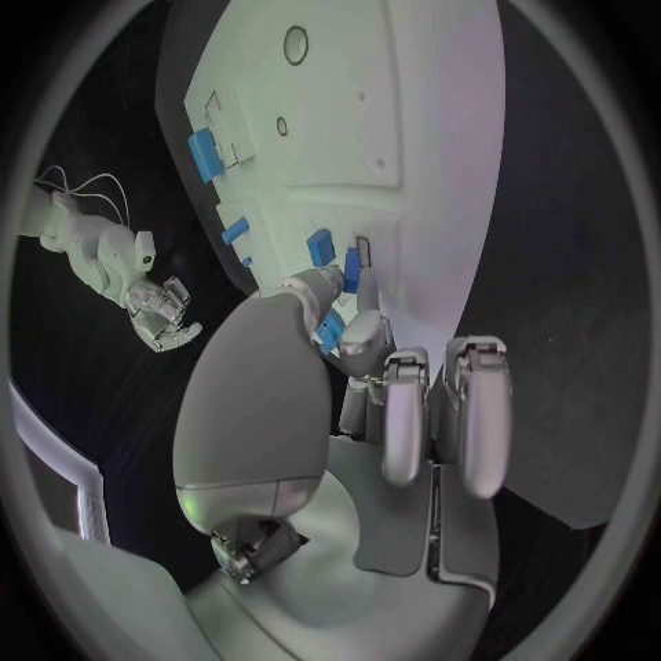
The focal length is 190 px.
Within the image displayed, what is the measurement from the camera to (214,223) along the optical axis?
0.39 meters

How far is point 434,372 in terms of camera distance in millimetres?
171

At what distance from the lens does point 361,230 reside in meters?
0.13

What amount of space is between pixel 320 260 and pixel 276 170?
0.287ft

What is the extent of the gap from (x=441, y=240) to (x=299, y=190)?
0.12m

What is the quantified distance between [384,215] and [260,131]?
136mm

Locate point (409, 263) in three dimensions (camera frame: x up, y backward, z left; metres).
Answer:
(0.038, -0.123, -0.053)

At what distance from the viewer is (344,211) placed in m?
0.13

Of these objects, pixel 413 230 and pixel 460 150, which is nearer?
pixel 460 150

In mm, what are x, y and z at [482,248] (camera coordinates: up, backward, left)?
(37, -82, -83)

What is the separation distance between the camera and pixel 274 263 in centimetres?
26.0

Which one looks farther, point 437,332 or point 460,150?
point 437,332

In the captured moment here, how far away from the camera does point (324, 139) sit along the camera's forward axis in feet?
0.32

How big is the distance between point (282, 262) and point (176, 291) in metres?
0.21

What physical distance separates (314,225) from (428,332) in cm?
12.4

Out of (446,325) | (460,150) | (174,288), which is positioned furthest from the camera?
(174,288)

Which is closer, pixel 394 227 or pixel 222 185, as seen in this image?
pixel 394 227

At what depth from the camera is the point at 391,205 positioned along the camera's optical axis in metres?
0.11

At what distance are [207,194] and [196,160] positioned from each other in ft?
0.55

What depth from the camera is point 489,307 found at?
99 millimetres

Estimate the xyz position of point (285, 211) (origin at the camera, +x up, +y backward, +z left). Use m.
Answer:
(0.097, -0.172, 0.048)

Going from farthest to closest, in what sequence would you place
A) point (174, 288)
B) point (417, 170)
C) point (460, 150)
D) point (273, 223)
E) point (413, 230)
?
point (174, 288) → point (273, 223) → point (413, 230) → point (417, 170) → point (460, 150)

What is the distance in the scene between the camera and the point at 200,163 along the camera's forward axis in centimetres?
17.5
